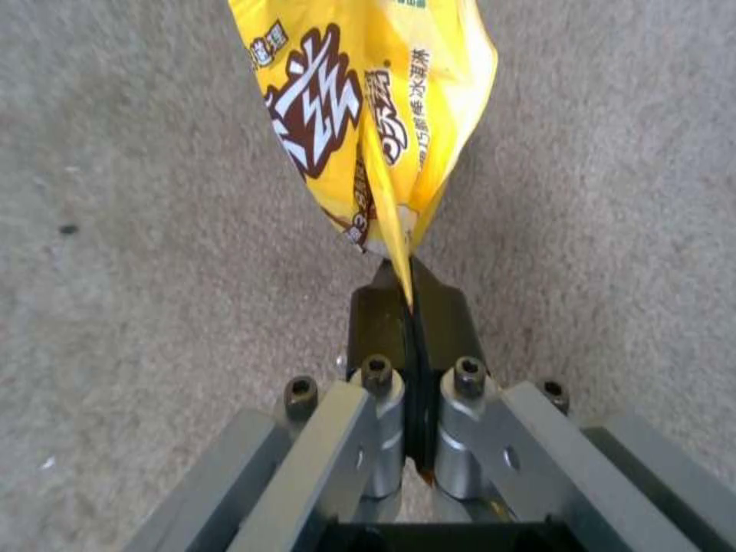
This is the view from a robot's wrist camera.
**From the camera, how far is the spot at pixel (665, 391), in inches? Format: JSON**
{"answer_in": 6.5}

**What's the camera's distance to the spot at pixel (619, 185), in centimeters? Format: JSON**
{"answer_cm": 16.6}

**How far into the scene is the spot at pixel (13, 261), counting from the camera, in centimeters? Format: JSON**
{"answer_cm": 14.8}

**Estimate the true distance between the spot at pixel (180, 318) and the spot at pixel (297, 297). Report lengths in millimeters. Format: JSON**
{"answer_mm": 48}

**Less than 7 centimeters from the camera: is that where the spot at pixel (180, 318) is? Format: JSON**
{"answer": false}

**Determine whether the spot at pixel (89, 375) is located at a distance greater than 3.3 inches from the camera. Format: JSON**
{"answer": true}

